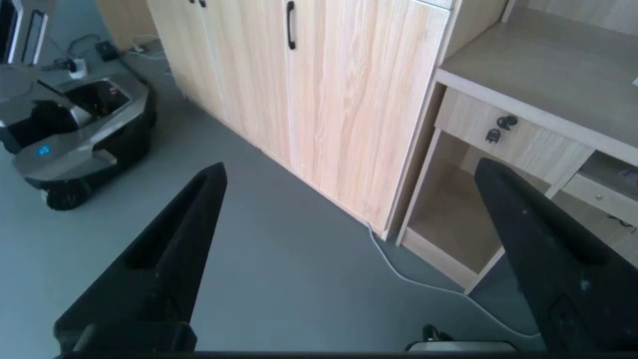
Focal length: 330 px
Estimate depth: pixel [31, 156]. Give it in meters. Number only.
1.056
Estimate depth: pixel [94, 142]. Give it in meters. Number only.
1.110
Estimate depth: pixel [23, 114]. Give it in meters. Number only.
1.143
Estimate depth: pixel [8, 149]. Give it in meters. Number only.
1.237
